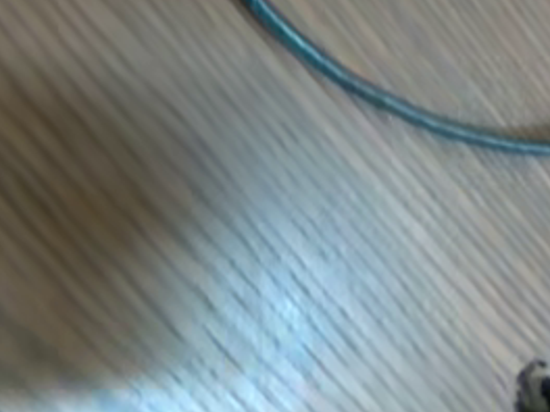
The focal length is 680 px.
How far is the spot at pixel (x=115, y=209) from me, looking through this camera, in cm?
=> ~16.8 cm
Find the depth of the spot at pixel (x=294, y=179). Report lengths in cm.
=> ~18.5 cm
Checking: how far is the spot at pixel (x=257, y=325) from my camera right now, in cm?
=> ~18.4 cm
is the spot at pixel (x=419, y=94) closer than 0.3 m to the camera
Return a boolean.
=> True
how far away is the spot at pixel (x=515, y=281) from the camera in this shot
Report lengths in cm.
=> ~21.3 cm
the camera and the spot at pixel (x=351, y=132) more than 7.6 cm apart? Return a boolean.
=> True
